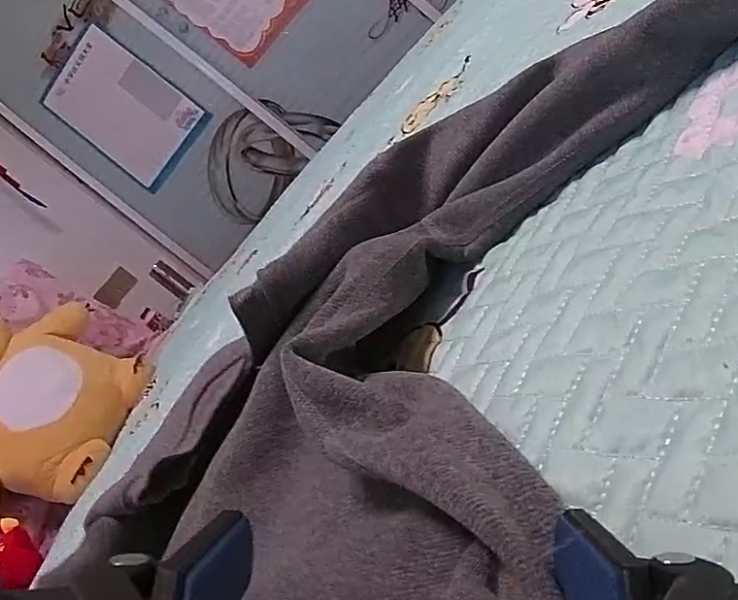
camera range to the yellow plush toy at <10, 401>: 1.43 metres
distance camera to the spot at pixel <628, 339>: 0.19 metres
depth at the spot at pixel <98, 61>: 2.56 metres
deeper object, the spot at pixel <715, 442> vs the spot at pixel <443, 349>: The spot at pixel <443, 349>
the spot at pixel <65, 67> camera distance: 2.57 metres
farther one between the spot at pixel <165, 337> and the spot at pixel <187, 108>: The spot at pixel <187, 108>
